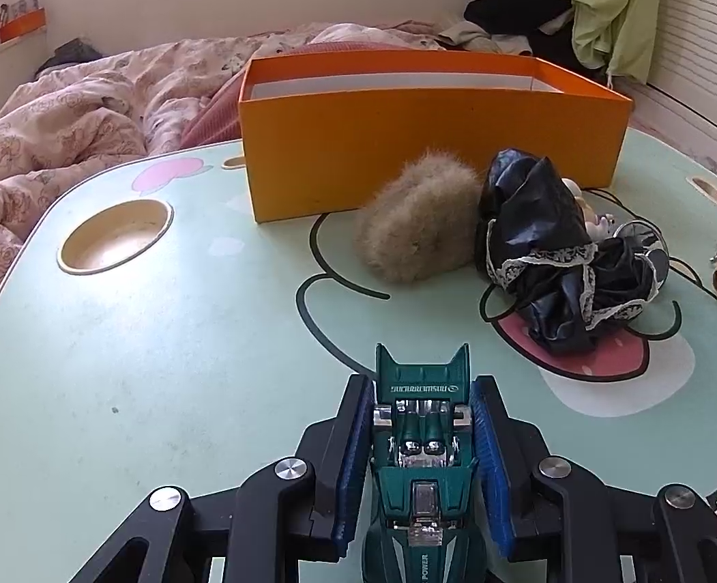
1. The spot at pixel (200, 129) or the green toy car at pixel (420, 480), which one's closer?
The green toy car at pixel (420, 480) is closer to the camera.
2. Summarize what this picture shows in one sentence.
A black gripper holds a green toy car over a pale green table with a cartoon design, where an open orange box, a furry beige ball and a shiny black fabric item with lace trim sit in front of a bed.
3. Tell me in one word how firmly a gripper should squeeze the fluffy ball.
Gently
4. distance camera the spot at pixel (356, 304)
Estimated at 16.4 centimeters.
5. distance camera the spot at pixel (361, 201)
Looks like 21.7 centimeters.
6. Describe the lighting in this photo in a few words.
Soft indoor light, fairly even
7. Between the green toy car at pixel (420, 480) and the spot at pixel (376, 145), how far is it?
Roughly 15.6 centimeters in a straight line.
